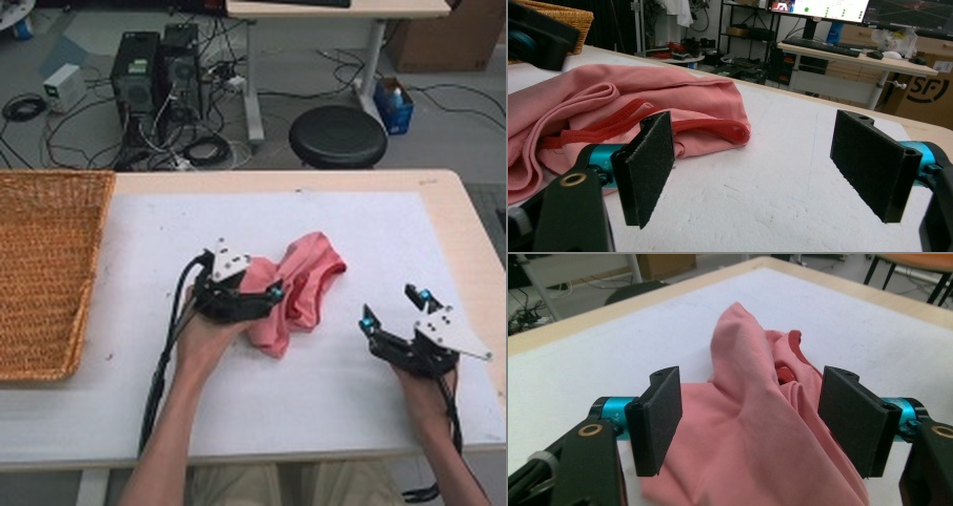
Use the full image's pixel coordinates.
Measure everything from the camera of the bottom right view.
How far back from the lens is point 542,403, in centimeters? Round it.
21 centimeters

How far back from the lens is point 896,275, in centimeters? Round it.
215 centimeters

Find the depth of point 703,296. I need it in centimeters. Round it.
36 centimeters

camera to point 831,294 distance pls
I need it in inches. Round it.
15 inches

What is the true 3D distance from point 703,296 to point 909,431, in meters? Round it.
0.34 meters

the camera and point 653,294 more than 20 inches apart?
Nope

